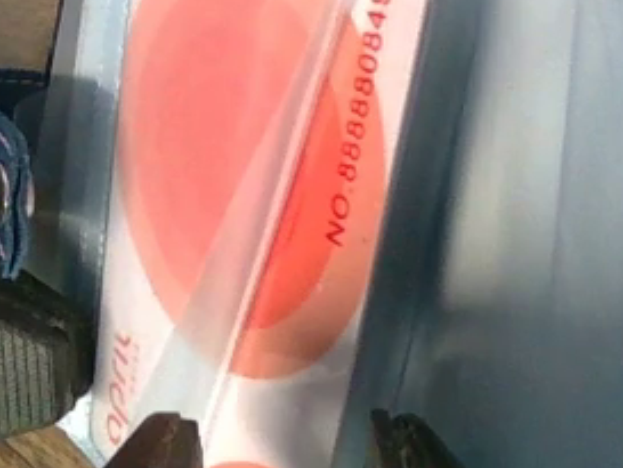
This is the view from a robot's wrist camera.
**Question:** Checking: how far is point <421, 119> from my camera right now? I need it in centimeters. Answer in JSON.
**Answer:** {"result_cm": 8.7}

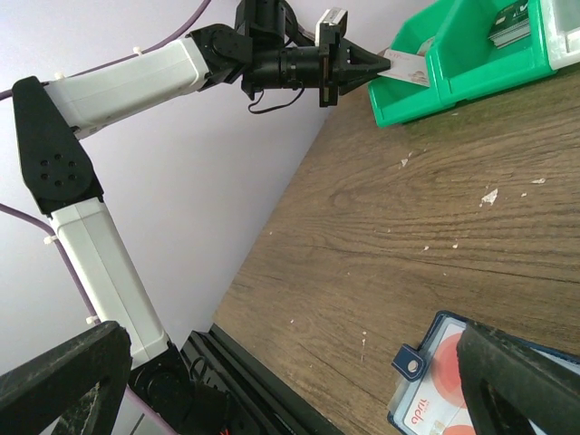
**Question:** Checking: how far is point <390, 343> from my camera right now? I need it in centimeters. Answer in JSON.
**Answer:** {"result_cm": 33.7}

